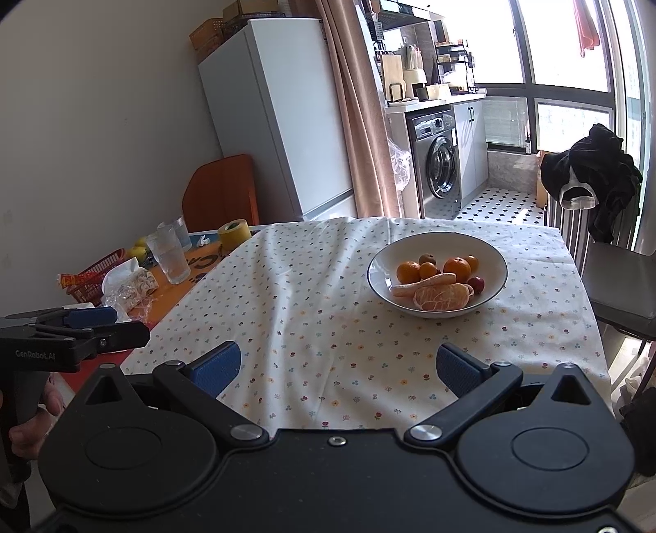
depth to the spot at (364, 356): 0.365 meters.
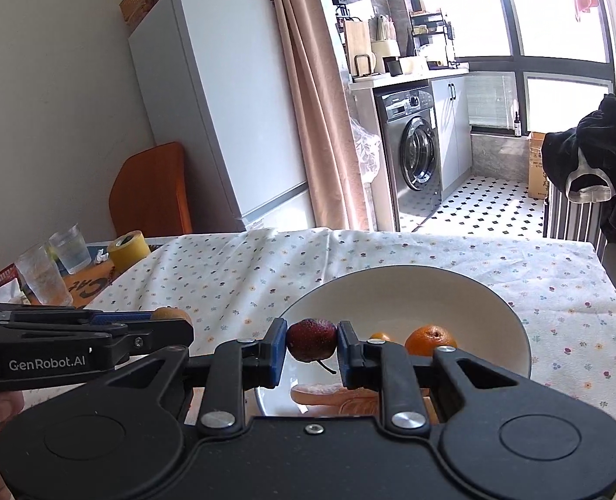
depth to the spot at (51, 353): 0.085 meters.
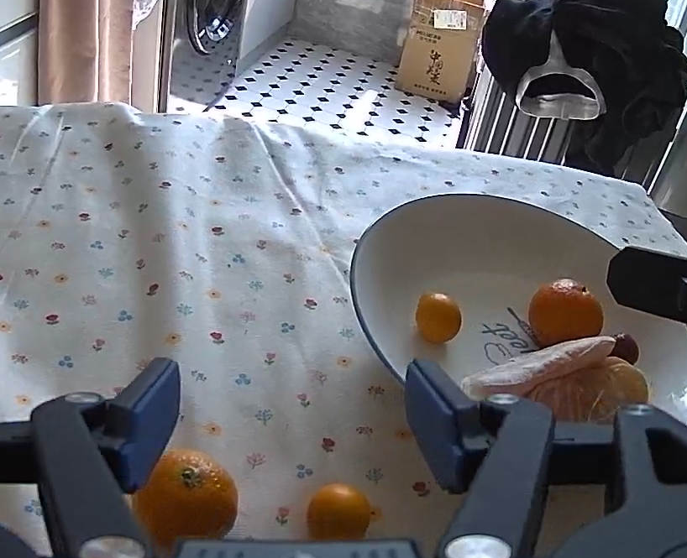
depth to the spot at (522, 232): 0.389 meters.
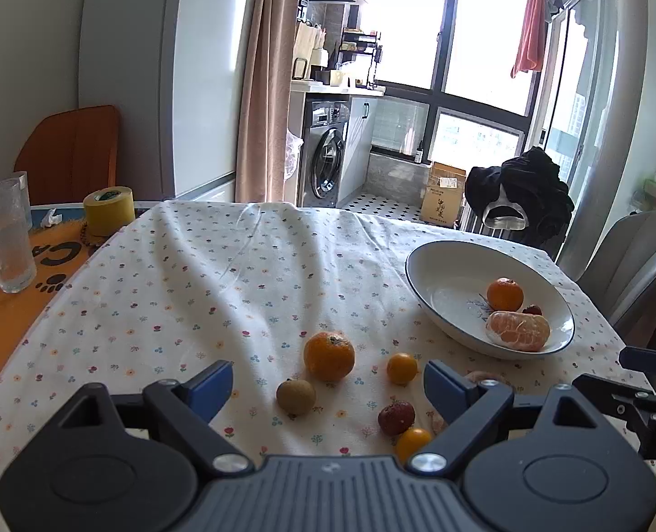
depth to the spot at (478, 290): 0.384 meters.
